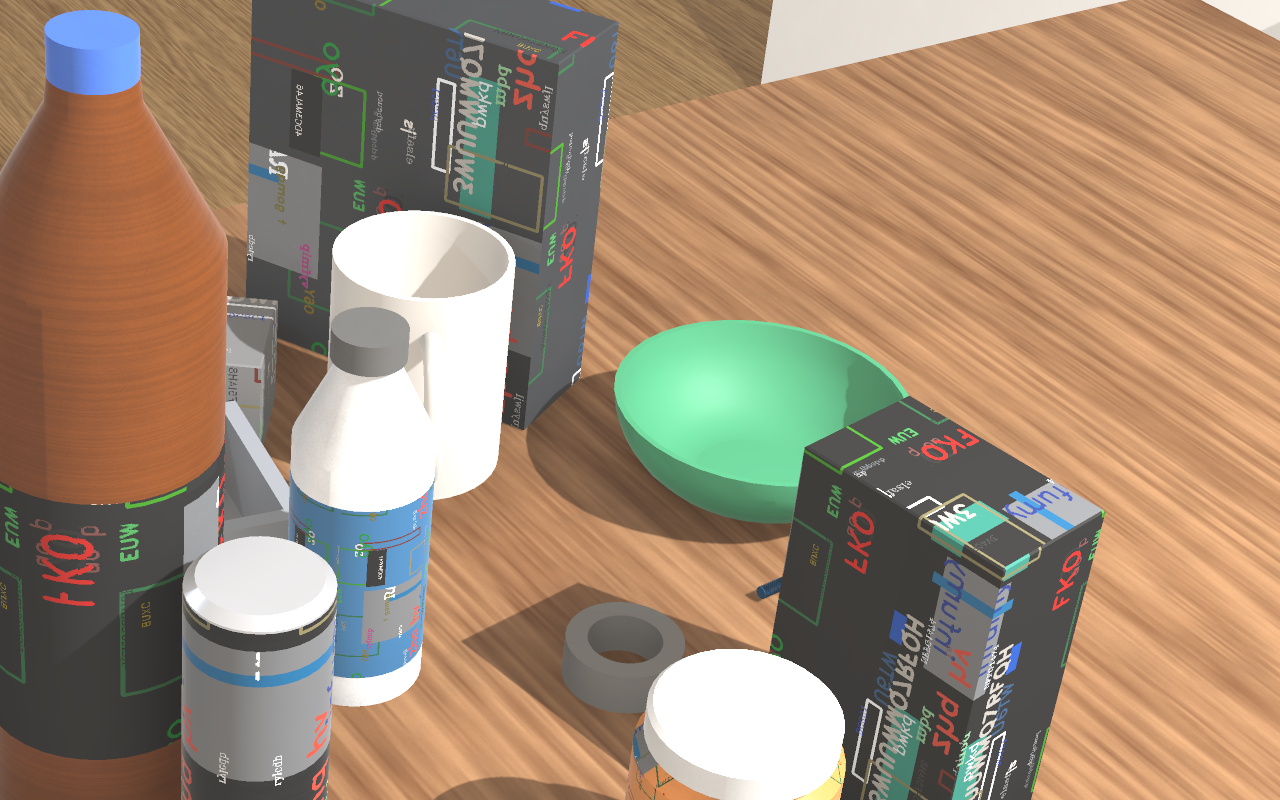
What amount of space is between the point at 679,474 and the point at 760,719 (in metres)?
0.242

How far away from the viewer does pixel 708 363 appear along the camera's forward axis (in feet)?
3.887

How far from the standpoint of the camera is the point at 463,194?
1.117 metres

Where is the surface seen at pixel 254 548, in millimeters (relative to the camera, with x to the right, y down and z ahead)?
(-135, 52, 844)

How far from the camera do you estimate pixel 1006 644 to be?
890 mm

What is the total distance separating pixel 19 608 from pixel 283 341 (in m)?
0.376

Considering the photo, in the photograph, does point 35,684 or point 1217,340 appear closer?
point 35,684

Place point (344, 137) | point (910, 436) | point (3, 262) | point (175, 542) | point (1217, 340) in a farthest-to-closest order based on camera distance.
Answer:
point (1217, 340) → point (344, 137) → point (910, 436) → point (175, 542) → point (3, 262)

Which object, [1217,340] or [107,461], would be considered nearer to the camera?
[107,461]

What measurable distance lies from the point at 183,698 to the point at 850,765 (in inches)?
10.57

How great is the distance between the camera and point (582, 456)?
3.783 ft

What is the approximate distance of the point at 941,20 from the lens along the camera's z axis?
2.924 metres

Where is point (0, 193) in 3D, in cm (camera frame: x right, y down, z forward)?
(-20.9, -6.8, 78.9)

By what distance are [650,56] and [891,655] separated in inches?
97.98

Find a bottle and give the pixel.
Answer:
(368,502)

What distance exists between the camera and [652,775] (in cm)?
85.1

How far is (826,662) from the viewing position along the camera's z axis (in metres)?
0.944

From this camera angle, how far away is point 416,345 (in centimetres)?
106.2
